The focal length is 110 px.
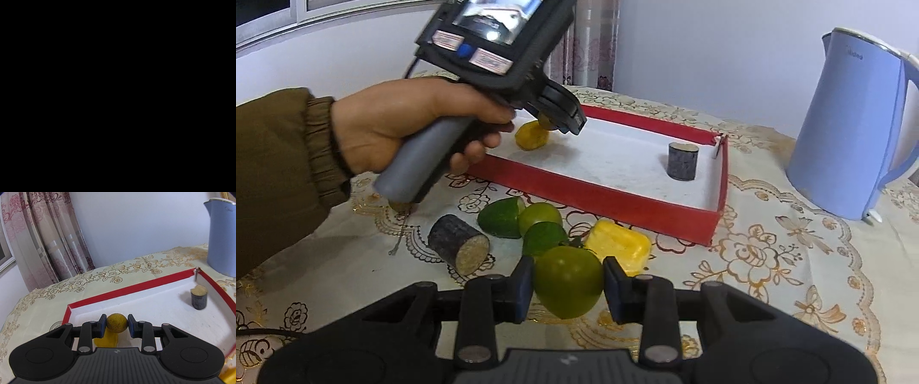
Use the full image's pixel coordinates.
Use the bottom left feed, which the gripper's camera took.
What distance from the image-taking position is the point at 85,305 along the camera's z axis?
0.768ft

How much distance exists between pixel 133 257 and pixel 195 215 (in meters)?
0.726

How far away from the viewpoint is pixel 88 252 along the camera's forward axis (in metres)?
1.080

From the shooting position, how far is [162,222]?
73.1cm

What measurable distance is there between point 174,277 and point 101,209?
942 mm

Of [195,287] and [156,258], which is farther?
[156,258]

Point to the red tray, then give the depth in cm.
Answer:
(132, 288), 22.5 cm

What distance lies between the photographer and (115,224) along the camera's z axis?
0.854 meters

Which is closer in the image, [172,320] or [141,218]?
[172,320]

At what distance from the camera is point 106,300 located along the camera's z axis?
0.760 ft

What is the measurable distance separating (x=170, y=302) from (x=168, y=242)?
0.840 m

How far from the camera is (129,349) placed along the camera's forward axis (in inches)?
2.39

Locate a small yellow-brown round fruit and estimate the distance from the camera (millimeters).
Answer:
(117, 323), 131 millimeters

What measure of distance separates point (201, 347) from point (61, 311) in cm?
31.0

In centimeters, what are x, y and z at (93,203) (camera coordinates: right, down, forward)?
(-21.9, -79.2, 76.4)

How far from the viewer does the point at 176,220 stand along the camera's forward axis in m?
0.678

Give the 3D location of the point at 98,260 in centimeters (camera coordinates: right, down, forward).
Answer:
(-20.4, -32.4, 113.8)

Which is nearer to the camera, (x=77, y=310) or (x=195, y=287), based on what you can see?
(x=195, y=287)

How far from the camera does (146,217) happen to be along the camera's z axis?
29.43 inches
